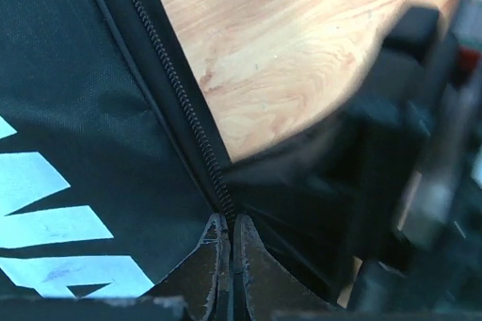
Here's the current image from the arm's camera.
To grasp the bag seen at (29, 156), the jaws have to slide left.
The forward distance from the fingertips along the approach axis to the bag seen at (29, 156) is 2.8 cm.
